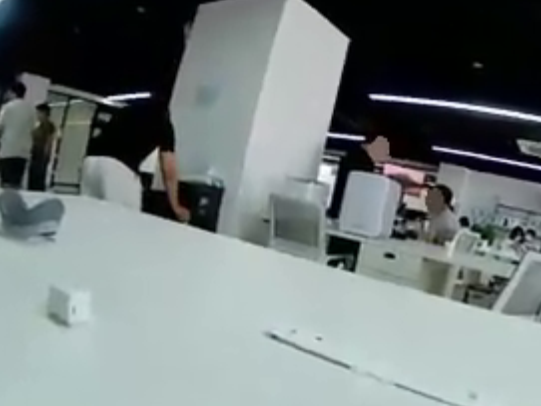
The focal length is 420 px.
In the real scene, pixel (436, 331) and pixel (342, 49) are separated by 145.4 in, point to point.
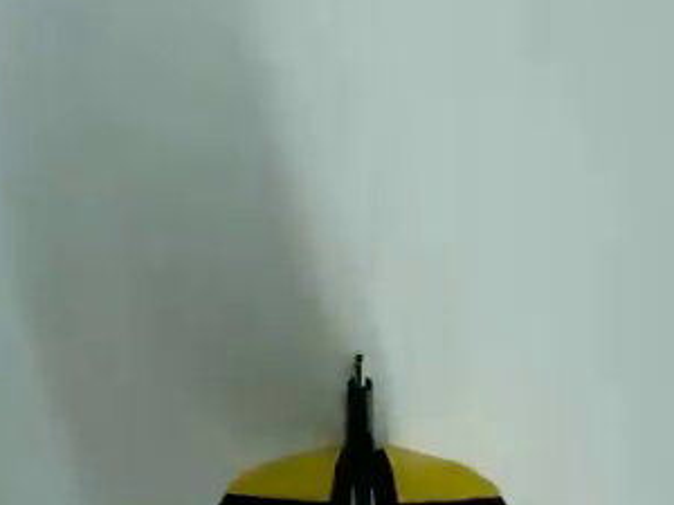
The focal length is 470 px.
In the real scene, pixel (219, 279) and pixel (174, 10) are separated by 3.3 in, point to point.
